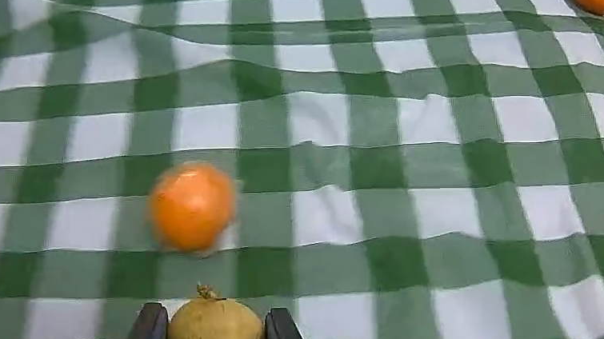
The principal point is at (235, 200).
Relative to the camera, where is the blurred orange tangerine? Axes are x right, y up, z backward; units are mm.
(-11, -12, -253)

